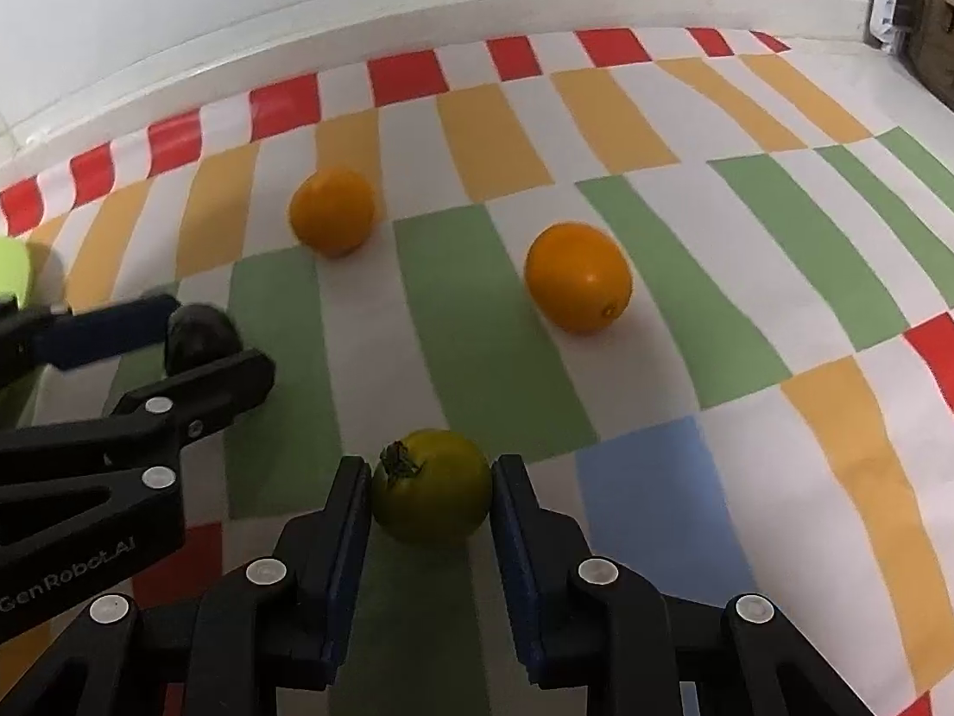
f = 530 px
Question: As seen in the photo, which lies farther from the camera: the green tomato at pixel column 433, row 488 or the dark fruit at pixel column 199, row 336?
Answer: The dark fruit

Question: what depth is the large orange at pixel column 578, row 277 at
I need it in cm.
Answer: About 15.0 centimetres

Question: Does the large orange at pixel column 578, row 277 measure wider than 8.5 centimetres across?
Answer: No

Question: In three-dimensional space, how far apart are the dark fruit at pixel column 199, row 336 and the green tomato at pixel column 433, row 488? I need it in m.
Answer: About 0.095 metres

